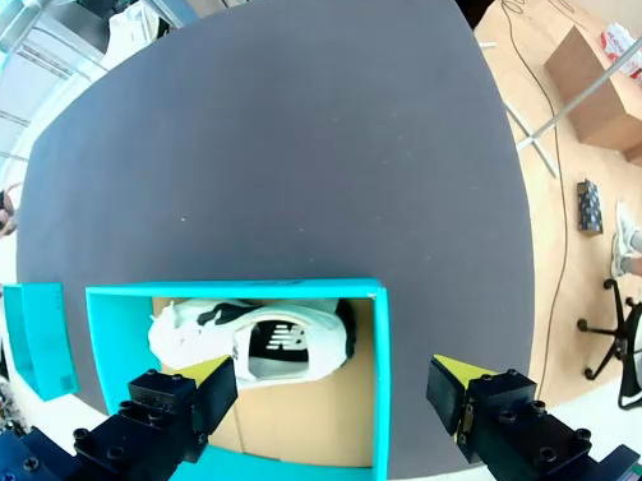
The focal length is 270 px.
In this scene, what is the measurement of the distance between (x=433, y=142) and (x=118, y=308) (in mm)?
513

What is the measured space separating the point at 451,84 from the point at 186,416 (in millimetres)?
478

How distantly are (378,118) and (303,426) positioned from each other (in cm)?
45.8

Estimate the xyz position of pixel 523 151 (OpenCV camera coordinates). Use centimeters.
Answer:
(97.9, -45.9, 99.4)

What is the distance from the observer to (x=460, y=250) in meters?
0.318

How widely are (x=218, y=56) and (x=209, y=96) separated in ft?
0.355

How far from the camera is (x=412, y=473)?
29.0 centimetres

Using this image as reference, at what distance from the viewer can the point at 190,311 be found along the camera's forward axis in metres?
0.309

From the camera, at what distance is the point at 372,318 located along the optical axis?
1.071 ft

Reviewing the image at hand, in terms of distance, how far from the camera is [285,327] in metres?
0.299

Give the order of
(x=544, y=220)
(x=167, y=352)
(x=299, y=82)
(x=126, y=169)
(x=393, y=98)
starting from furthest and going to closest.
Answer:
(x=544, y=220) → (x=126, y=169) → (x=299, y=82) → (x=393, y=98) → (x=167, y=352)

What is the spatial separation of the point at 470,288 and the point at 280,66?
45.5 centimetres

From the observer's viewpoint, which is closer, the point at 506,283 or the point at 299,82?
the point at 506,283

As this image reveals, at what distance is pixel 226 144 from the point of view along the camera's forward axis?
390 mm

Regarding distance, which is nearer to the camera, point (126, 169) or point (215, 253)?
point (215, 253)

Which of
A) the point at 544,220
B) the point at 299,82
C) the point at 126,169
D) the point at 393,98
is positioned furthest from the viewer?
the point at 544,220

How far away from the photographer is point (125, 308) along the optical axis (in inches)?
12.73

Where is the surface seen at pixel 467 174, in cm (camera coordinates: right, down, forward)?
(20.0, -9.4, 32.5)

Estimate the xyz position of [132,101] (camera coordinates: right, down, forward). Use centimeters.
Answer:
(-44.8, -33.6, 46.0)

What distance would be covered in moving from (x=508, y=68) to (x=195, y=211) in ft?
5.603

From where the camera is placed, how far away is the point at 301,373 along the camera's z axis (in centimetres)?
24.2

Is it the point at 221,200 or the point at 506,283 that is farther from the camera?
the point at 221,200

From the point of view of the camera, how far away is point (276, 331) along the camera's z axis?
0.985 ft
